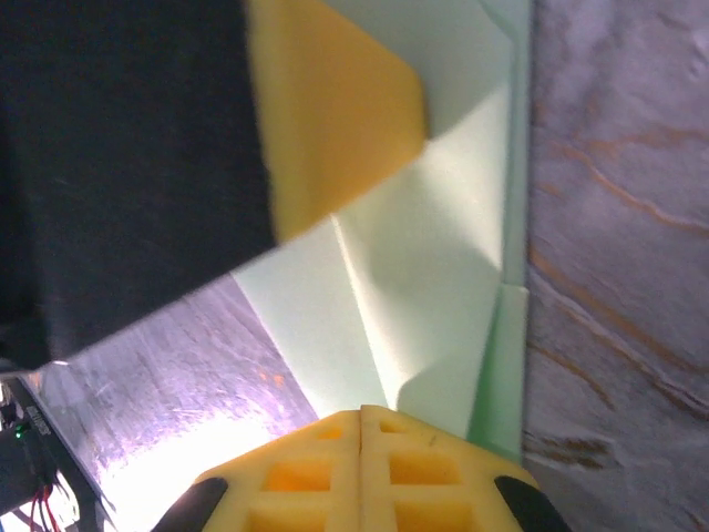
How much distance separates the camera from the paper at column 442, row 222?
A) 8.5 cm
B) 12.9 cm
A
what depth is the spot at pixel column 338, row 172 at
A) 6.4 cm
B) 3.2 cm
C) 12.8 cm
A
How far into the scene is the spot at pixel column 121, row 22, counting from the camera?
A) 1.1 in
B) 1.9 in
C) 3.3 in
B
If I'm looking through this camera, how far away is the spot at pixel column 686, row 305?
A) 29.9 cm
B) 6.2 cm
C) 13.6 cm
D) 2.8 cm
B
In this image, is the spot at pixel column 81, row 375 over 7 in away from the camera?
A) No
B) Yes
B
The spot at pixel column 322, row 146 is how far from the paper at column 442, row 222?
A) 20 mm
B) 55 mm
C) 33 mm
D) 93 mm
C
